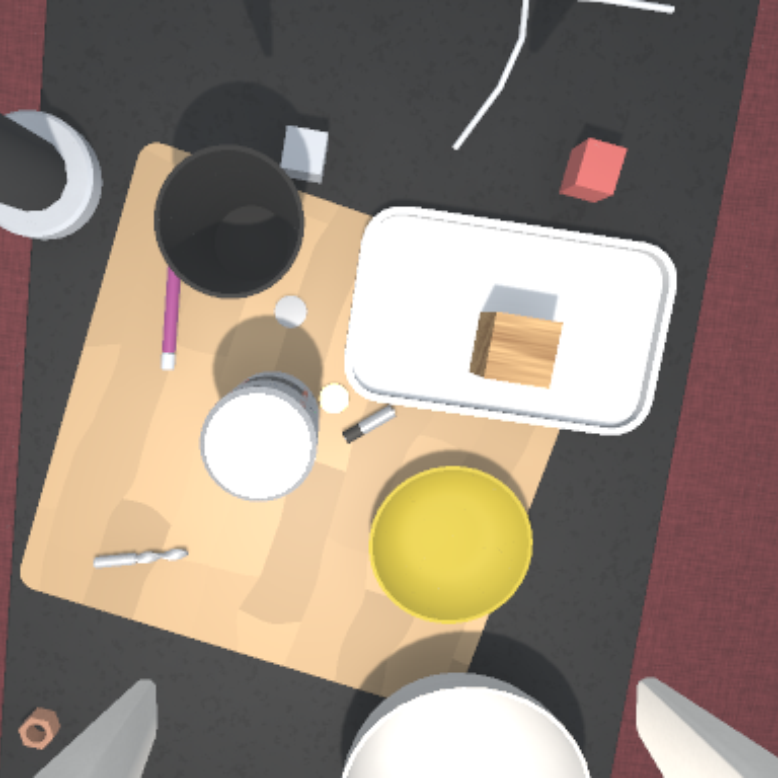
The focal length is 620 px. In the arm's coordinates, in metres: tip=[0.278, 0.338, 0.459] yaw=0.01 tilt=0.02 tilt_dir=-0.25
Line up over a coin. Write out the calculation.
Coin: pixel (333, 398)
Spot straight below the gripper: (343, 401)
Error right in the image ≈ -0.008 m
Error up in the image ≈ 0.003 m
Image right, in the arm's axes = (cos(yaw), sin(yaw)) = (cos(0.01), sin(0.01)) = (1.000, 0.010)
Image up, in the arm's axes = (-sin(yaw), cos(yaw)) = (-0.010, 1.000)
Move = error right * image right + error up * image up = -0.008 * (1.000, 0.010) + 0.003 * (-0.010, 1.000) = (-0.008, 0.003) m
Goal = tip + move = (0.278, 0.338) + (-0.008, 0.003) = (0.270, 0.341) m
Length of the move = sqrt((-0.008)^2 + 0.003^2) = 0.009 m
Lined up to begin with (within 0.02 m)? 0.009 < 0.02, so yes
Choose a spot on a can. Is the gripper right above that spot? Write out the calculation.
Can: pixel (262, 436)
Spot straight below the gripper: (343, 401)
Error right in the image ≈ -0.053 m
Error up in the image ≈ -0.005 m
Image right, in the arm's axes = (cos(yaw), sin(yaw)) = (cos(0.01), sin(0.01)) = (1.000, 0.010)
Image up, in the arm's axes = (-sin(yaw), cos(yaw)) = (-0.010, 1.000)
Move = error right * image right + error up * image up = -0.053 * (1.000, 0.010) + (-0.005) * (-0.010, 1.000) = (-0.053, -0.006) m
Goal = tip + move = (0.278, 0.338) + (-0.053, -0.006) = (0.225, 0.332) m
Length of the move = sqrt((-0.053)^2 + (-0.006)^2) = 0.053 m
Lined up (within 0.02 m)? 0.053 >= 0.02, so no
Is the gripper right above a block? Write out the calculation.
Block: pixel (515, 349)
Spot straight below the gripper: (343, 401)
Error right in the image ≈ 0.121 m
Error up in the image ≈ 0.043 m
Image right, in the arm's axes = (cos(yaw), sin(yaw)) = (cos(0.01), sin(0.01)) = (1.000, 0.010)
Image up, in the arm's axes = (-sin(yaw), cos(yaw)) = (-0.010, 1.000)
Move = error right * image right + error up * image up = 0.121 * (1.000, 0.010) + 0.043 * (-0.010, 1.000) = (0.121, 0.044) m
Goal = tip + move = (0.278, 0.338) + (0.121, 0.044) = (0.399, 0.382) m
Length of the move = sqrt(0.121^2 + 0.044^2) = 0.129 m
Lined up (within 0.02 m)? 0.129 >= 0.02, so no
